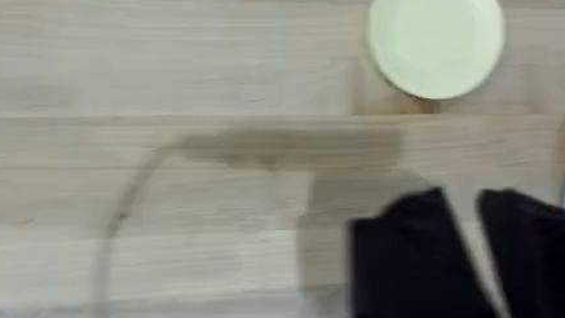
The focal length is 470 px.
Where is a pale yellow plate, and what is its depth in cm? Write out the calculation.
Location: (437, 18)
Edges: (369, 29), (503, 29)
Size in pixels = 503 - 369 = 134 px
Actual size ≈ 11.4 cm
Depth = focal length · actual size / size in pixels = 470 · 11.4 / 134 = 40.0 cm
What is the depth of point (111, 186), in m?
0.359
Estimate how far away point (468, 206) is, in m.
0.399
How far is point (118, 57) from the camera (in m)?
0.361
